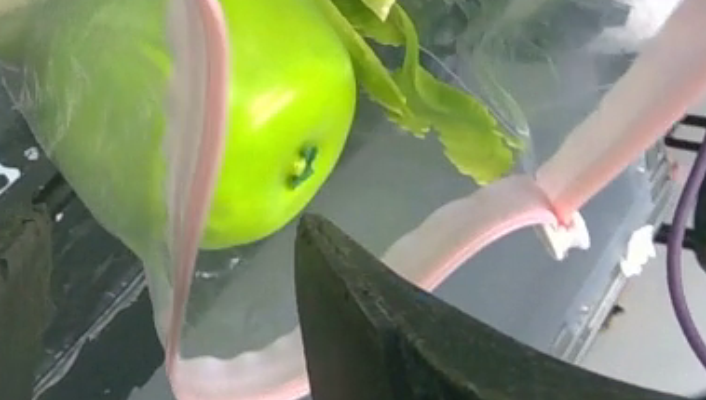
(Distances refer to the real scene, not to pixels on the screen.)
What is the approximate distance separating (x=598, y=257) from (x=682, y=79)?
30.03 inches

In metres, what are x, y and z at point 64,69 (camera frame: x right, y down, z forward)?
(-0.067, -0.030, 0.177)

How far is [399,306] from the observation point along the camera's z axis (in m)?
0.100

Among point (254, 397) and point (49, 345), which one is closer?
point (254, 397)

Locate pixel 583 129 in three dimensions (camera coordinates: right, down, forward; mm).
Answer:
(52, -17, 203)

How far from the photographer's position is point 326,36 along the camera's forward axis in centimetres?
18.9

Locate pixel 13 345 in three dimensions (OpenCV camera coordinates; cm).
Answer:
(-4.7, 2.1, 10.8)

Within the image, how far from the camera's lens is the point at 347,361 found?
104 mm

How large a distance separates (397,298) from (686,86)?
10.5 centimetres

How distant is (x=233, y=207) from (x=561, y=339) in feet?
2.467

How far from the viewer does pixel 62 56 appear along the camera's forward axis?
177 millimetres

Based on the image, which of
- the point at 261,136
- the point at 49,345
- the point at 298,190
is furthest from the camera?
the point at 49,345

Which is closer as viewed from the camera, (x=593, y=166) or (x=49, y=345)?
(x=593, y=166)

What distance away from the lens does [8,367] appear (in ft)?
0.344

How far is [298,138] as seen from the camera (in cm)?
18.5

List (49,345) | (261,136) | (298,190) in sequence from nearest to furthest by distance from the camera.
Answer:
(261,136)
(298,190)
(49,345)

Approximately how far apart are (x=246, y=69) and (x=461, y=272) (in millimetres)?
545

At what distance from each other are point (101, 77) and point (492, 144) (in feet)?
0.328

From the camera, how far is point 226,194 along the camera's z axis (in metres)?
0.179

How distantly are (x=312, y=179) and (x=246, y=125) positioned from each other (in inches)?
1.37

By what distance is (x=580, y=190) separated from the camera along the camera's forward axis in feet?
0.680

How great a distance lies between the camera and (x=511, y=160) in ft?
0.704

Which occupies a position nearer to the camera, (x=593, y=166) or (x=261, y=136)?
(x=261, y=136)
